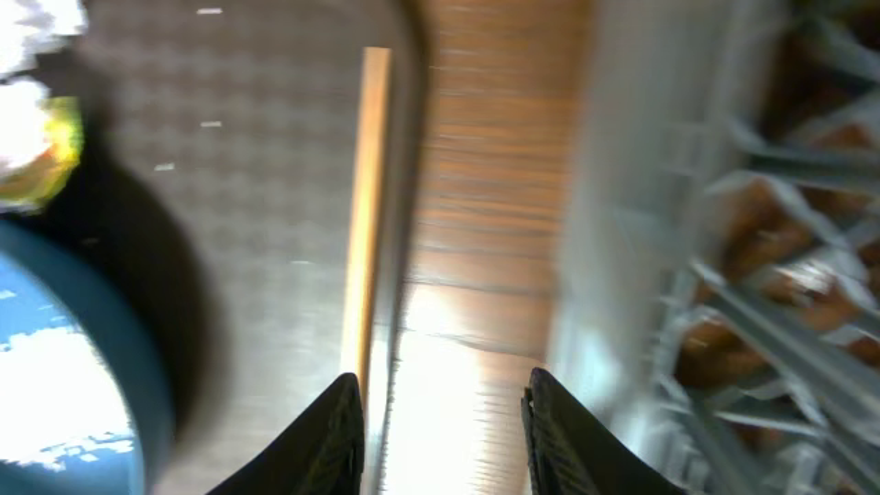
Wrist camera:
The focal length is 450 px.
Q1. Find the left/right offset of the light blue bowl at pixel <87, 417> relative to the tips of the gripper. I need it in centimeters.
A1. That's 19.6 centimetres to the left.

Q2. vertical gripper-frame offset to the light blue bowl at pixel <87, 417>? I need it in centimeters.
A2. I'd say 11.9 centimetres down.

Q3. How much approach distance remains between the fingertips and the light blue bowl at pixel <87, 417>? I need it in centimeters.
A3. Approx. 11.2 centimetres.

